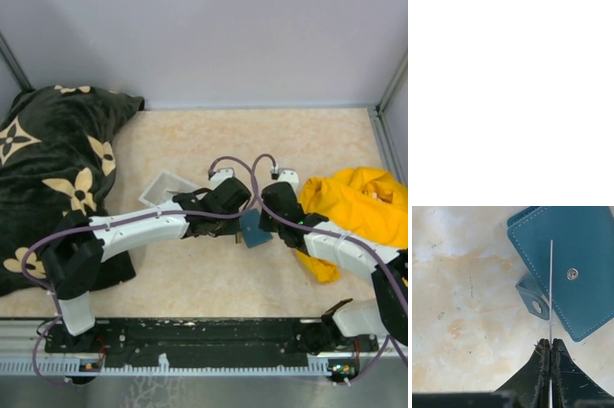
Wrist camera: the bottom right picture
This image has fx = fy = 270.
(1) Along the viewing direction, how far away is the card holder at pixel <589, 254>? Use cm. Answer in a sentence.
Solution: From where the picture was taken, the card holder at pixel <589, 254> is about 19.7 cm away.
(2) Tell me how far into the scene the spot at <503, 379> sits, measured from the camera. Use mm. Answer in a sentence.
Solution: The spot at <503, 379> sits 231 mm from the camera.
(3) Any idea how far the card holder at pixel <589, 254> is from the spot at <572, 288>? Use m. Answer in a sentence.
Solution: From the card holder at pixel <589, 254> to the spot at <572, 288> it is 0.029 m.
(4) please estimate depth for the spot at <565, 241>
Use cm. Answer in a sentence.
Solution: The distance between the lens and the spot at <565, 241> is 19.1 cm.
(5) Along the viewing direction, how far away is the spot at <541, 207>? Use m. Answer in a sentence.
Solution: Looking through the camera, the spot at <541, 207> is about 0.182 m away.
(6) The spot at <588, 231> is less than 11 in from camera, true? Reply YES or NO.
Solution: YES
